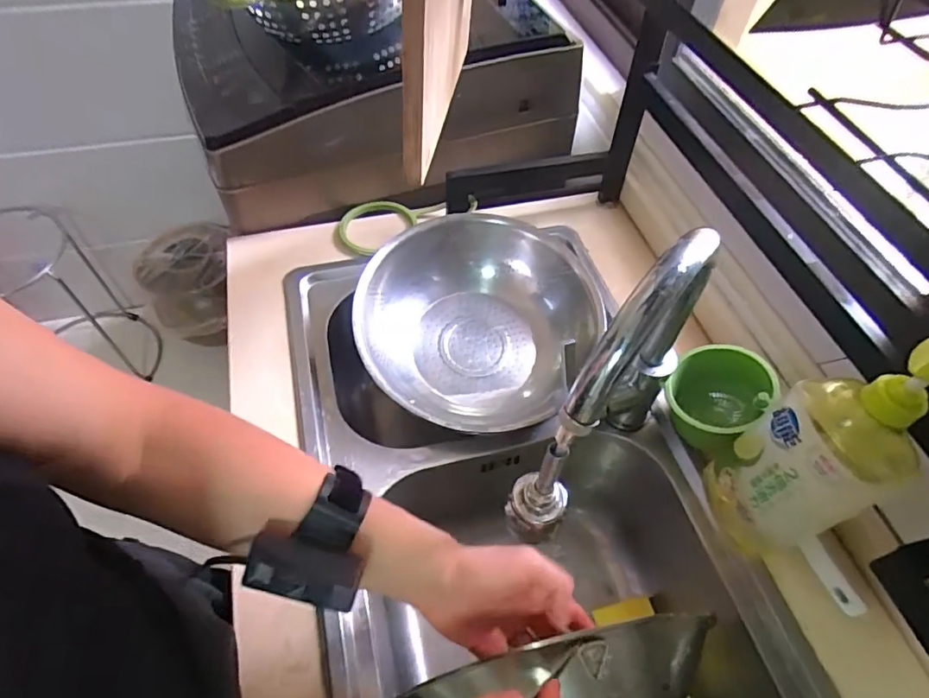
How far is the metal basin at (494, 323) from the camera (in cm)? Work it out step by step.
Edge pixels: (351, 323), (607, 323)
Physical size ≈ 31.8 cm
Size in the image = 607 - 351 = 256 px
Focal length ≈ 540 px
Distance = focal length * physical size / size in the image = 540 * 31.8 / 256 = 67.1 cm
